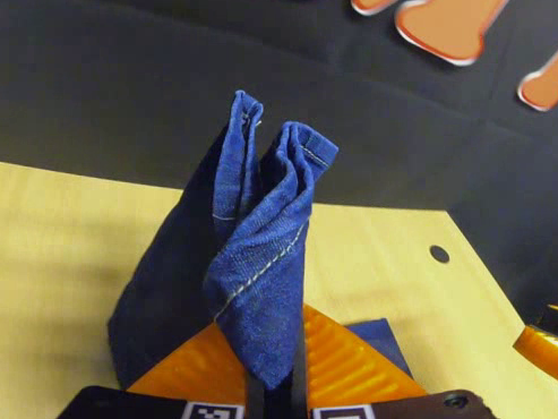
Can you tell how far the surface at (x=28, y=227) is from the camera, in inches? Round it.
Answer:
19 inches.
Please tell me the depth of the surface at (x=402, y=296) as seen from the camera. Give it in inches. Round it.
Answer:
24 inches.
How far is the surface at (x=525, y=84) away from the surface at (x=179, y=118), in inches? Round it.
Answer:
22 inches.
i need the depth for the surface at (x=179, y=118)
Give it in inches. Round it.
Answer:
17 inches.
how far between the surface at (x=200, y=10) and the surface at (x=402, y=296)
Give it in inches. Round it.
Answer:
23 inches.
Tell me the distance from the camera to the surface at (x=44, y=180). Give it in inches. Round it.
Answer:
21 inches.
The surface at (x=525, y=84) farther than the surface at (x=200, y=10) by, in inches? Round it.
Answer:
6 inches.
